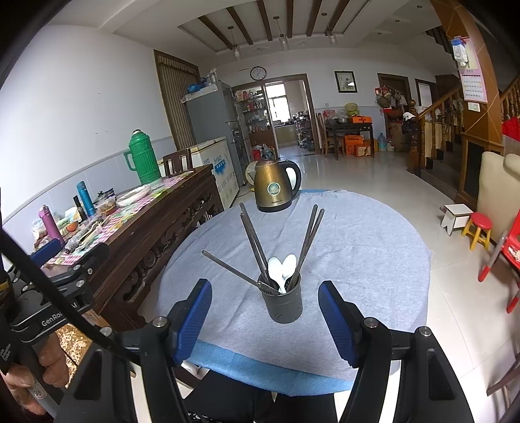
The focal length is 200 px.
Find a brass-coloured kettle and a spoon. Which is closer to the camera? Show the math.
Brass-coloured kettle: at (275, 194), depth ≈ 81.3 cm
Spoon: at (289, 263), depth ≈ 38.0 cm
Depths: 38.0 < 81.3
Closer to the camera: spoon
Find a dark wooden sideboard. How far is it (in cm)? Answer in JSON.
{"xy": [145, 243], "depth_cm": 58.6}
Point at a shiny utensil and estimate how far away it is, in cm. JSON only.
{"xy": [262, 287], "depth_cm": 34.9}
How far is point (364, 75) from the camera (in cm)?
327.4
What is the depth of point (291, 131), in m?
4.710
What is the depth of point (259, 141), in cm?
444.4
